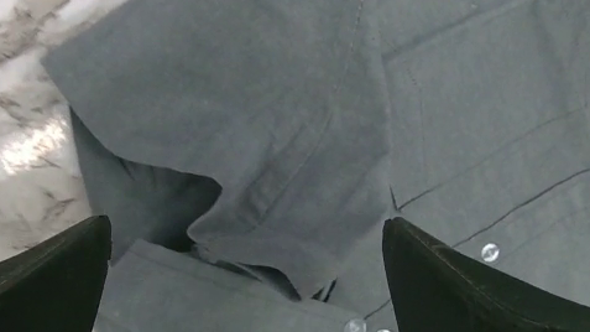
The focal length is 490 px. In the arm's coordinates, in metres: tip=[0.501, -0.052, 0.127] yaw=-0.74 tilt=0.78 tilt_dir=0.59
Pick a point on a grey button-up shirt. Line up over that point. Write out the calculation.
Grey button-up shirt: at (419, 43)
Going straight down, the gripper lands at: (215, 191)
Error right in the picture ≈ 0.111 m
Error up in the picture ≈ 0.070 m
Picture right, in the arm's axes = (cos(yaw), sin(yaw)) = (cos(-0.74), sin(-0.74)) = (0.738, -0.674)
Picture up, in the arm's axes = (-sin(yaw), cos(yaw)) = (0.674, 0.738)
Move = error right × picture right + error up × picture up = 0.111 × (0.738, -0.674) + 0.070 × (0.674, 0.738) = (0.129, -0.023) m
Target = tip + move = (0.501, -0.052) + (0.129, -0.023) = (0.630, -0.075) m
Length of the move = √(0.129² + (-0.023)²) = 0.131 m
Lined up before the move (within 0.02 m)? 0.131 ≥ 0.02, so no
